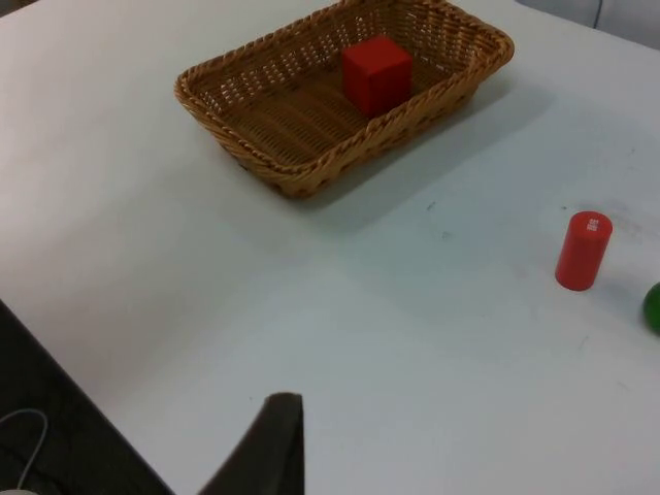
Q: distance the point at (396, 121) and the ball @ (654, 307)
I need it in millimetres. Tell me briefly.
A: Measured point to point, the point at (396, 121) and the ball @ (654, 307) are 249 mm apart.
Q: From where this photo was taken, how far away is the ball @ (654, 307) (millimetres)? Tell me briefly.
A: Seen from the camera, the ball @ (654, 307) lies at a depth of 440 mm.
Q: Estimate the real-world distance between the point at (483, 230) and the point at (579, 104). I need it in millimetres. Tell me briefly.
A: The distance of the point at (483, 230) from the point at (579, 104) is about 209 mm.
